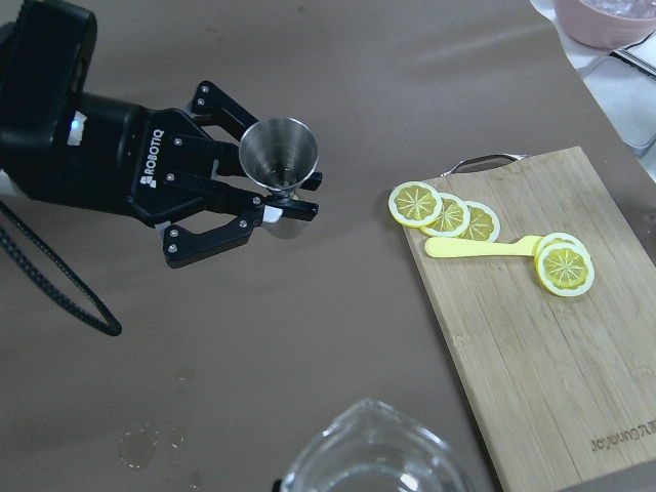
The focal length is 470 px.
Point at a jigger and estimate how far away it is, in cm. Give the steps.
Location: (279, 153)
Edge pixels: (247, 129), (309, 175)
Size in pixels = √((309 − 247)² + (175 − 129)²) = 77 px
Real size ≈ 4.7 cm
Distance from the camera = focal length × real size / size in pixels = 470 × 4.7 / 77 = 28.7 cm
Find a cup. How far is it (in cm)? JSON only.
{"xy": [374, 448], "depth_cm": 42.7}
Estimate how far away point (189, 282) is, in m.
0.503
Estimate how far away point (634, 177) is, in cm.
56.3
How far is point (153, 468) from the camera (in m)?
0.423
